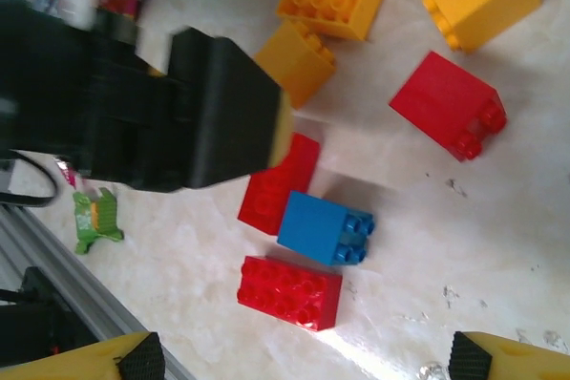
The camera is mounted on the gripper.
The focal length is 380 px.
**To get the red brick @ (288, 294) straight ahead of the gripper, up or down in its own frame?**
down

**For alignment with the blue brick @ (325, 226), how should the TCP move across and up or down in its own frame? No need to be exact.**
right 10 millimeters, then down 22 millimeters

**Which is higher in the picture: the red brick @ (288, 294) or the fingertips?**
the red brick @ (288, 294)

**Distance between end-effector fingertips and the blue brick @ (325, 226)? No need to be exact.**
about 108 millimeters

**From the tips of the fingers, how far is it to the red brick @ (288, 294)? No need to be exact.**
about 129 millimeters

